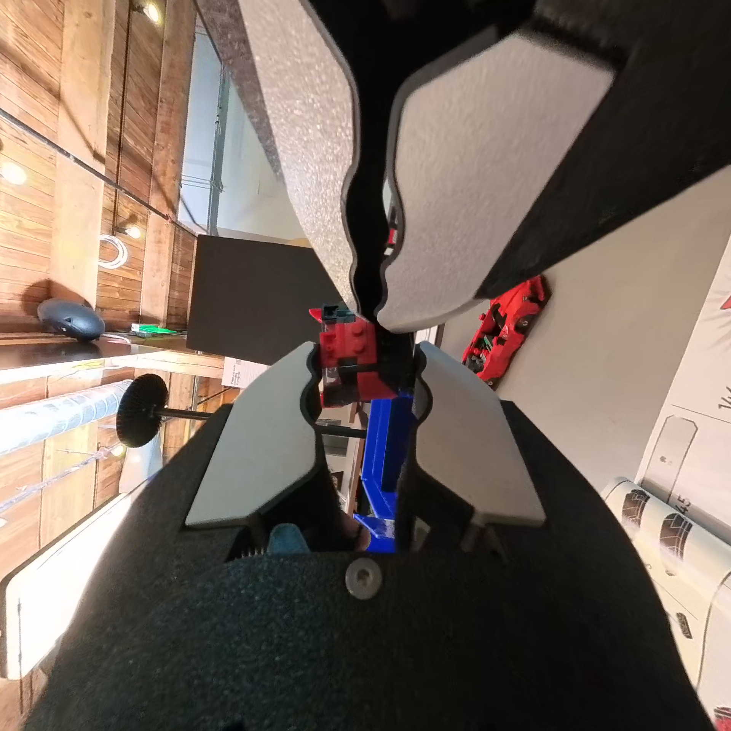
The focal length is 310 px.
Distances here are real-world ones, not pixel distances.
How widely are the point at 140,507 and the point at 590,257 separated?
13.52 inches

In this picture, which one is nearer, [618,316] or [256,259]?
[618,316]

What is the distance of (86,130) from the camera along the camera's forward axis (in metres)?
2.605

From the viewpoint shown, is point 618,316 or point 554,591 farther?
point 618,316

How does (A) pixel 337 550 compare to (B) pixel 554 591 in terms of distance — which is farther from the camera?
(A) pixel 337 550

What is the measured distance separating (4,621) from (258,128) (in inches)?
33.88

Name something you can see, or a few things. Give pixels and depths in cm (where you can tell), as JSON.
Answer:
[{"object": "open instruction booklet", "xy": [672, 534], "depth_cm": 15.9}, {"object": "white table", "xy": [593, 356], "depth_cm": 25.1}, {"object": "built red lego car", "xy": [506, 328], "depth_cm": 33.8}, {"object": "blue plastic holder", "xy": [383, 447]}]

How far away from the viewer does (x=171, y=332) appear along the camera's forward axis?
3.800 m

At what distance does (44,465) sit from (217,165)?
4.026 metres

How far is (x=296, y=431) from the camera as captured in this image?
83 mm

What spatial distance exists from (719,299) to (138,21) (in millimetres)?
5396

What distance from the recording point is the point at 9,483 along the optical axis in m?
2.577

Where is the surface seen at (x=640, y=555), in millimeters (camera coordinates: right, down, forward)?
(157, 108, 175)

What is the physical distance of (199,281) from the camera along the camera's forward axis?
763 millimetres

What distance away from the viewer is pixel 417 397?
0.353 feet

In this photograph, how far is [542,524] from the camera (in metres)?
0.061

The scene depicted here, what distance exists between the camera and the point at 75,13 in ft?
8.171

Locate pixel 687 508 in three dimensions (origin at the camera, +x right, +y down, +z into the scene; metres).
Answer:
(0.178, 0.079, 0.170)
